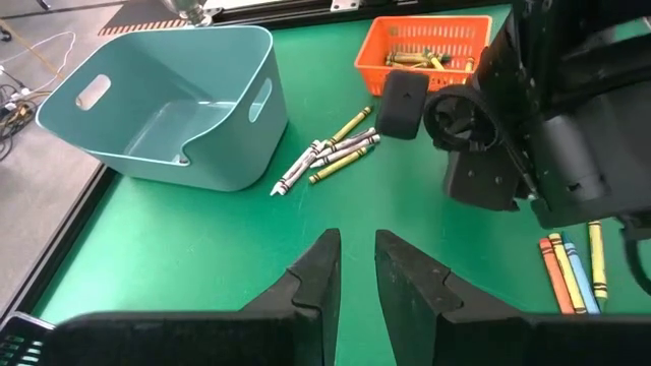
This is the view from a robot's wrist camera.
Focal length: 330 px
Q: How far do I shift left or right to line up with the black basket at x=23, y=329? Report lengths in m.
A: 0.305 m to the left
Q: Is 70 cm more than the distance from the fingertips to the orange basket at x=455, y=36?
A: yes
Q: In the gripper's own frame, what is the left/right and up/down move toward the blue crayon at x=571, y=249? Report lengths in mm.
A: 202 mm to the right and 94 mm down
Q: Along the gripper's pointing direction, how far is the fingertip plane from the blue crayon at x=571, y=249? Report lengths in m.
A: 0.154 m
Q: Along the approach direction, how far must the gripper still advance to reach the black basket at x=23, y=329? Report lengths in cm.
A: 15.1 cm
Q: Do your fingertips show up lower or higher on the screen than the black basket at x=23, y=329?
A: higher
